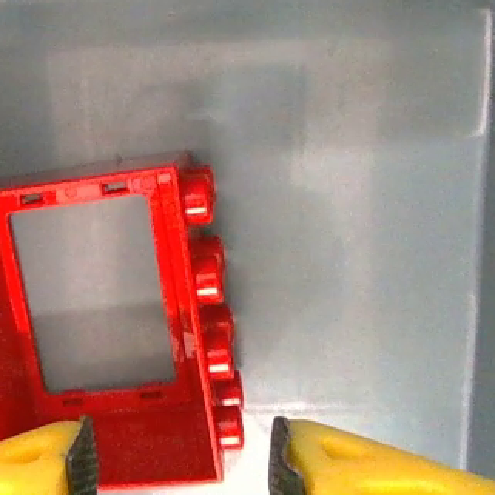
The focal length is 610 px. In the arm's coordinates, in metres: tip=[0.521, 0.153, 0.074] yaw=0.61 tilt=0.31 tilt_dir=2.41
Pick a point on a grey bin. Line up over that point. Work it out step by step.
Grey bin: at (410, 53)
Going straight down, the gripper lands at: (191, 371)
Offset right in the image ≈ 0.047 m
Offset up in the image ≈ 0.065 m
Image right, in the arm's axes = (cos(yaw), sin(yaw)) = (cos(0.61), sin(0.61)) = (0.820, 0.573)
Image up, in the arm's axes = (-sin(yaw), cos(yaw)) = (-0.573, 0.820)
Move = offset right · image right + offset up · image up = 0.047 · (0.820, 0.573) + 0.065 · (-0.573, 0.820) = (0.001, 0.080) m
New position = tip + move = (0.521, 0.153) + (0.001, 0.080) = (0.522, 0.233) m
Length of the move = √(0.001² + 0.080²) = 0.080 m
Lined up before moving (within 0.02 m)? 0.080 ≥ 0.02, so no
